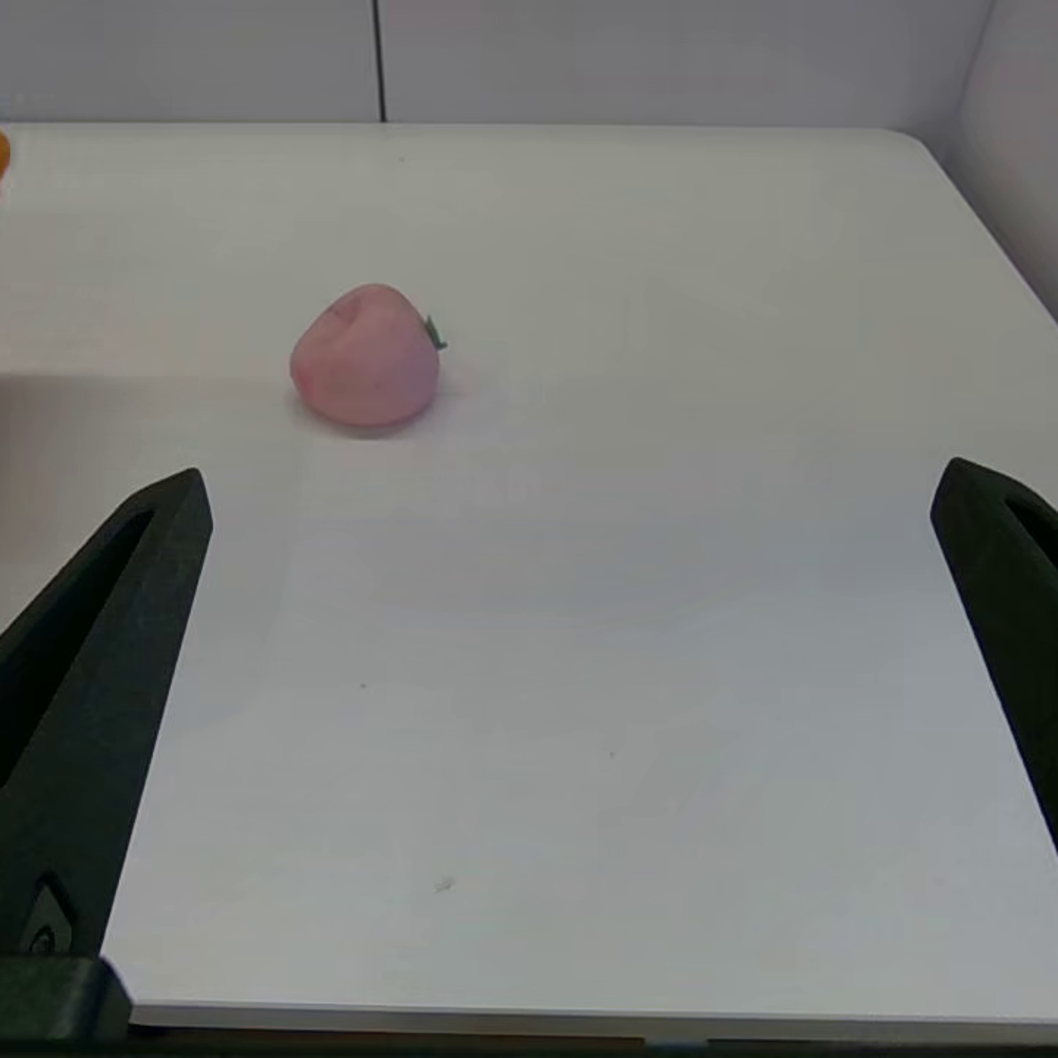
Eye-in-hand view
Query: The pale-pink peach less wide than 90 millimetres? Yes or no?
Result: yes
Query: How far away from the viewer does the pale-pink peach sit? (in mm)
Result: 405 millimetres
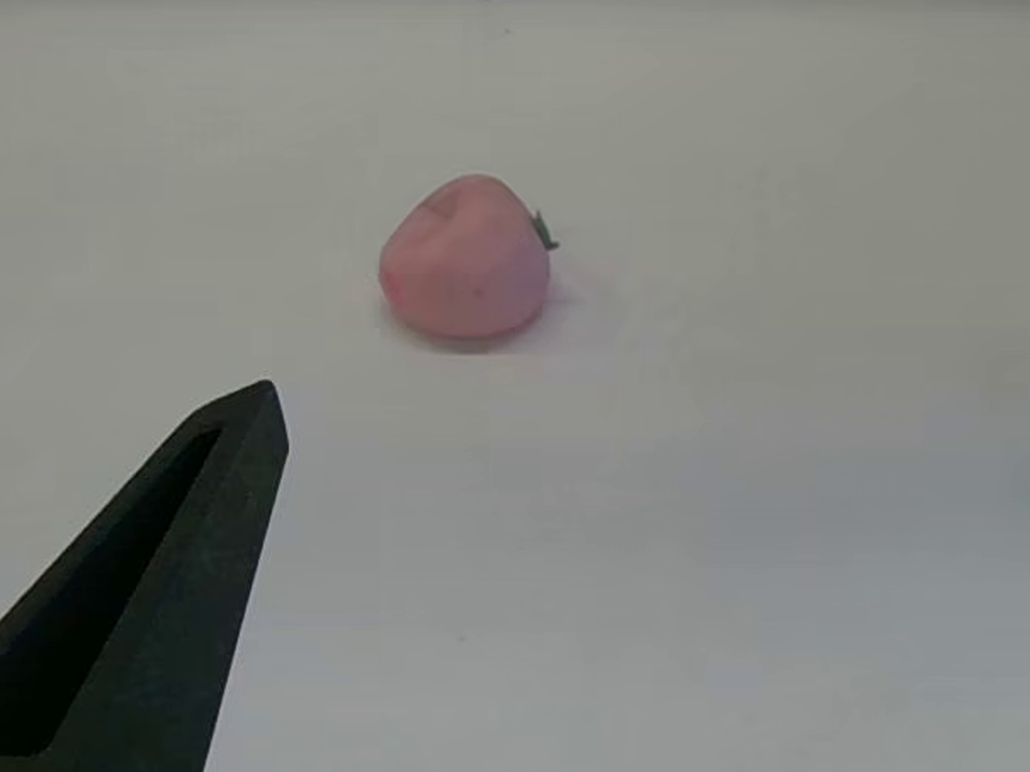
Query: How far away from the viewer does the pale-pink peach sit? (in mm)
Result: 405 millimetres
